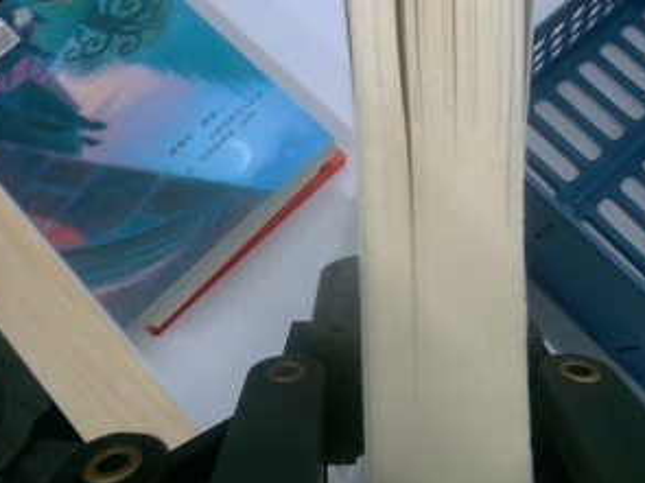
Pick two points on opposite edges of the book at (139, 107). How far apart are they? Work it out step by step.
True span ≈ 16.5 cm
Edges: (26, 212), (219, 35)
Span in the image = √((219 - 26)² + (212 - 35)²) = 262 px
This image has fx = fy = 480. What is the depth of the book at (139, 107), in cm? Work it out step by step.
Depth = focal length × true span / span in the image = 480 × 16.5 / 262 = 30.2 cm
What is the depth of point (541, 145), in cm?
33.6
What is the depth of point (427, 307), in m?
0.068
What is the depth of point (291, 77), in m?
0.355
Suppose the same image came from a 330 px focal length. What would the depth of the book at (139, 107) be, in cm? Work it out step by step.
Depth = focal length × true span / span in the image = 330 × 16.5 / 262 = 20.8 cm
